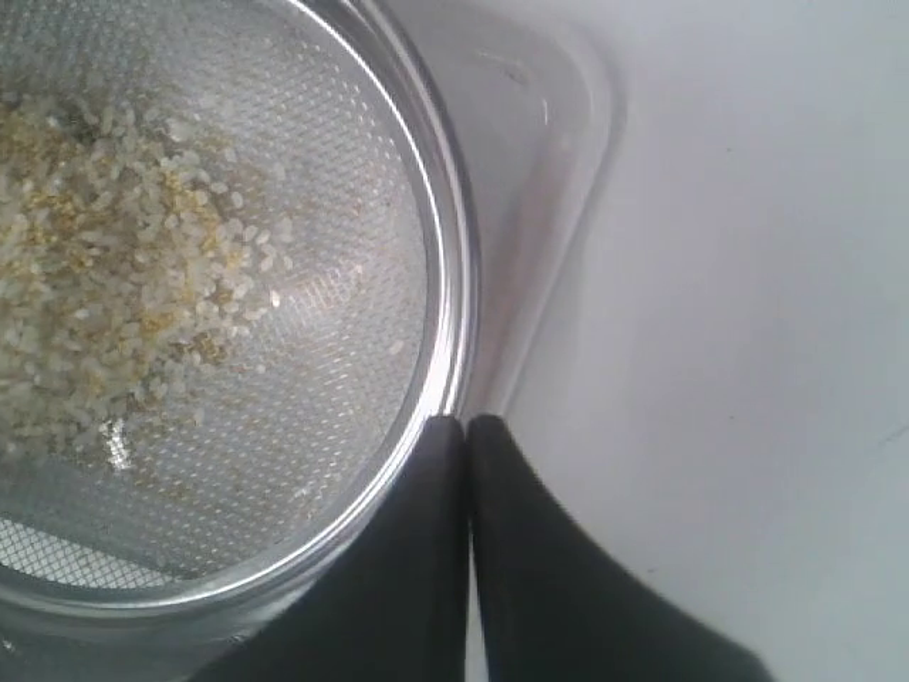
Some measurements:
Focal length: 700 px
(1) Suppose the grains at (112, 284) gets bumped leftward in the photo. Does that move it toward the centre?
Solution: no
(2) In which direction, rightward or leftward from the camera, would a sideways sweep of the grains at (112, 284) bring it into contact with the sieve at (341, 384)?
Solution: rightward
